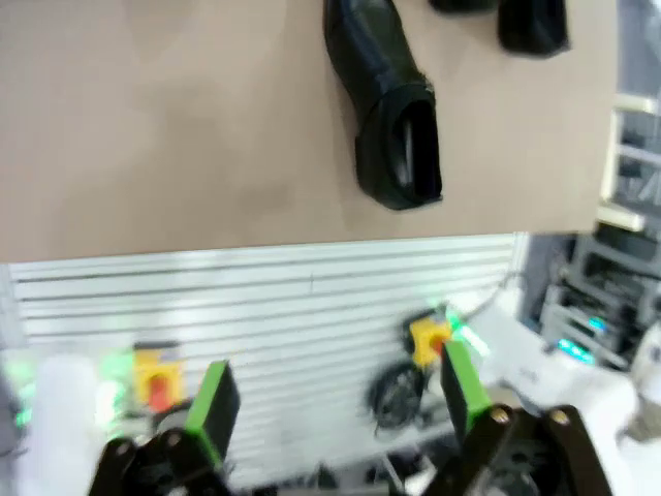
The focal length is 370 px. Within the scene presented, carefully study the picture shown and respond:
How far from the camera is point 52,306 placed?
1.434ft

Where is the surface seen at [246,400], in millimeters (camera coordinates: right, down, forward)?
(-159, 264, 631)

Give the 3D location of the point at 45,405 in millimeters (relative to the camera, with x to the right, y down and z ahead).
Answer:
(-384, 202, 363)

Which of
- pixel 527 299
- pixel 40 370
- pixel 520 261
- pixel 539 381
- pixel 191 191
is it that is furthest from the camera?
pixel 527 299

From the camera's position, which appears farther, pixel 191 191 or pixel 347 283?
pixel 347 283

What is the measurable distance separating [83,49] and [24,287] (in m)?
0.358

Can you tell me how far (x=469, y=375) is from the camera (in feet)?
0.389

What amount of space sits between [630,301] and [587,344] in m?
0.450

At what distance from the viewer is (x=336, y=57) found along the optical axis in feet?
1.115

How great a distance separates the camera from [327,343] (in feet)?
2.164

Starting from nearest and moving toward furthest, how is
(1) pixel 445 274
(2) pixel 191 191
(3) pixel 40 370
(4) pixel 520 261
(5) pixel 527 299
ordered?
(2) pixel 191 191 → (3) pixel 40 370 → (1) pixel 445 274 → (4) pixel 520 261 → (5) pixel 527 299

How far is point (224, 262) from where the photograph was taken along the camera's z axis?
53.3 centimetres

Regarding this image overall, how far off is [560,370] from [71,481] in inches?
30.23

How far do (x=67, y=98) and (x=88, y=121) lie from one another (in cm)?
3.3

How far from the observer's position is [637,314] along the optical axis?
5.578 ft

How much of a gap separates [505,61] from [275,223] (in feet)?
1.301

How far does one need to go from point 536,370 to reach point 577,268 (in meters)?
1.939

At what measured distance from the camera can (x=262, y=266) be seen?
55.9 centimetres

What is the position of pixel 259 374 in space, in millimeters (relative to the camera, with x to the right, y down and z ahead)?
(-130, 210, 623)

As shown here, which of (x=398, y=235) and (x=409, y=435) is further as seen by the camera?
(x=409, y=435)

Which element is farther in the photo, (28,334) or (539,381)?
(539,381)

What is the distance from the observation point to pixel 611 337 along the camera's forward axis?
194.6 cm

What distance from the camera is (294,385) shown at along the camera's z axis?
0.664 meters
